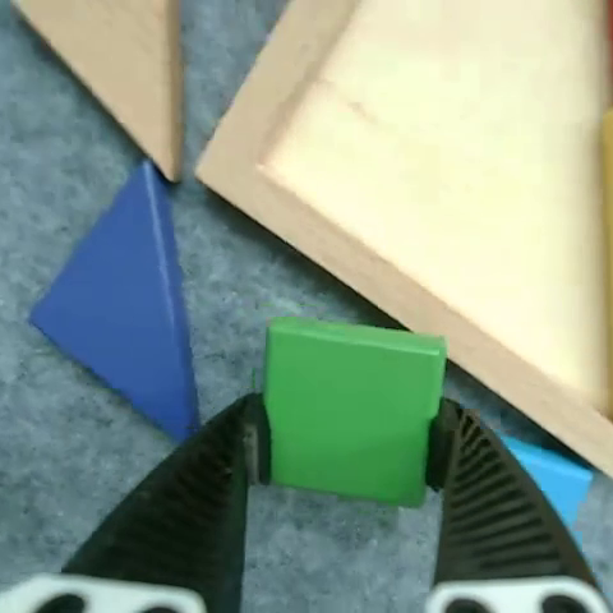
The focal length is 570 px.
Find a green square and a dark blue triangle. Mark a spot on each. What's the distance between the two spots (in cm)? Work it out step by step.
Green square: at (353, 409), depth ≈ 11.5 cm
Dark blue triangle: at (121, 300), depth ≈ 12.6 cm
Difference across the image ≈ 5.5 cm
Depth difference = 12.6 − 11.5 = 1.1 cm
Distance = √(difference across the image² + depth difference²) = √(5.5² + 1.1²) = 5.6 cm
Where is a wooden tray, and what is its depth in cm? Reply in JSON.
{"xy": [439, 153], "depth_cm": 12.1}
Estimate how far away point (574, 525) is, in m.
0.144
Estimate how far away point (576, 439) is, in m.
0.129
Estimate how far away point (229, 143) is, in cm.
11.7
